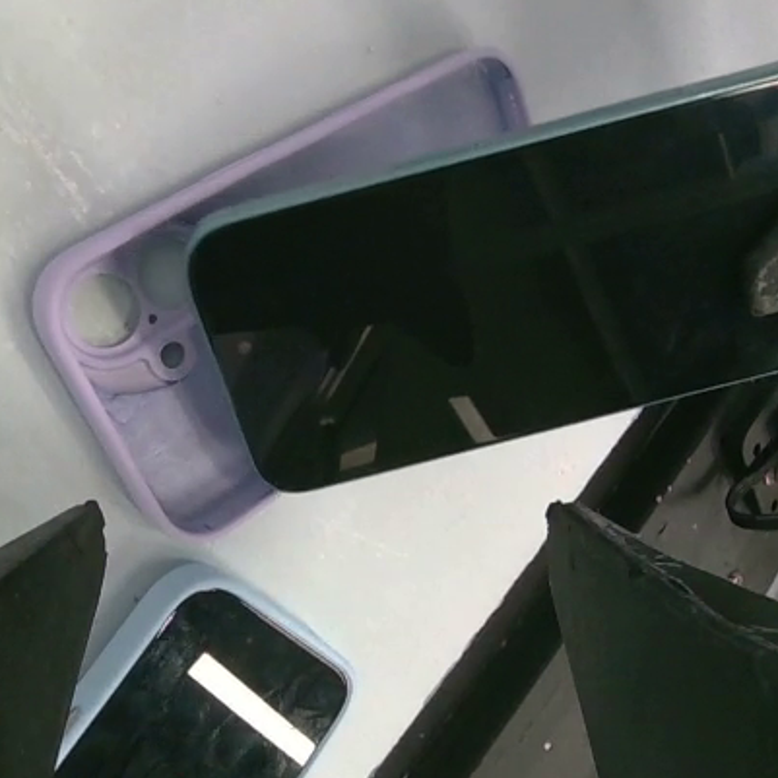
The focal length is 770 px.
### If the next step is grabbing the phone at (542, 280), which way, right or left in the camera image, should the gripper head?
right

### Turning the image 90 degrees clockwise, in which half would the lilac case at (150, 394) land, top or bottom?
top

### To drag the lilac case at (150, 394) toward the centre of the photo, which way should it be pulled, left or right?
right

